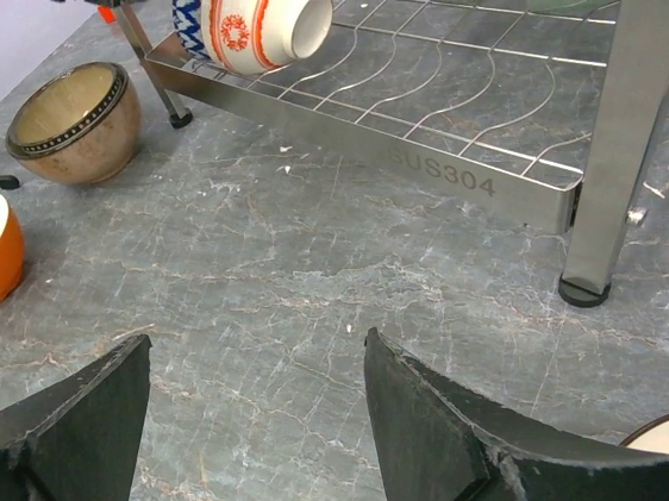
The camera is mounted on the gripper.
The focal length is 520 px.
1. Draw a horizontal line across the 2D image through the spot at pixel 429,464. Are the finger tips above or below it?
The finger tips appear above the spot at pixel 429,464 in the 2D image.
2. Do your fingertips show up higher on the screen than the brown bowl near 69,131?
No.
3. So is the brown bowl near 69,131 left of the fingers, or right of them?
Should be left.
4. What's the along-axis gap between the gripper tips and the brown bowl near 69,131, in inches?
Still 11.4 inches.
